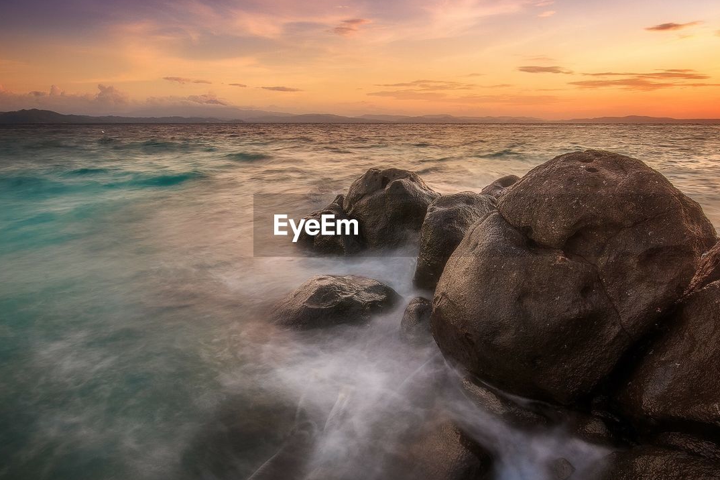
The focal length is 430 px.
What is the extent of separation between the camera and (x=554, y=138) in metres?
60.0

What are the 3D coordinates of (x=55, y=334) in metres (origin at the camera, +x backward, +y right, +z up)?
(-6.67, -4.47, -1.39)

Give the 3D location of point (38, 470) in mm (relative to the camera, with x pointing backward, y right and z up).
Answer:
(-4313, -3013, -2158)

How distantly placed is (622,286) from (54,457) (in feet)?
18.1

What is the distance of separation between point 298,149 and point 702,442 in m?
34.1

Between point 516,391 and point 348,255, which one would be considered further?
point 348,255

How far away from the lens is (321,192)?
50.0ft

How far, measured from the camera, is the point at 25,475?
168 inches

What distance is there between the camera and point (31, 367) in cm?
586

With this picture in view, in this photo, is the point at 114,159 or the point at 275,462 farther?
the point at 114,159

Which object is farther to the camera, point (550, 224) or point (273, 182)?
point (273, 182)

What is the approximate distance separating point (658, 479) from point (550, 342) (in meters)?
1.11

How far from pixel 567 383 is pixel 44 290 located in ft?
28.9

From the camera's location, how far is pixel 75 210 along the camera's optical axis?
14.8 meters

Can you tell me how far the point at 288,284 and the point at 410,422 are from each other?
13.4 ft

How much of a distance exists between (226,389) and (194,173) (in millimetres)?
18707

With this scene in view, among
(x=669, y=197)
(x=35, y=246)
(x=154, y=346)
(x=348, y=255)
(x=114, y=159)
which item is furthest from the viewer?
(x=114, y=159)

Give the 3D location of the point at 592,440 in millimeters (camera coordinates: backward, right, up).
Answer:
(-3606, 1963, -1681)

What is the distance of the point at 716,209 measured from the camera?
12688 mm

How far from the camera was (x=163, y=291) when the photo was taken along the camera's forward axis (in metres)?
7.98

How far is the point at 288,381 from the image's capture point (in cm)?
515

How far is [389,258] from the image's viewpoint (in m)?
8.09

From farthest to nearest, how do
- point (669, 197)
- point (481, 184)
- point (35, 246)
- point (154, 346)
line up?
point (481, 184)
point (35, 246)
point (154, 346)
point (669, 197)
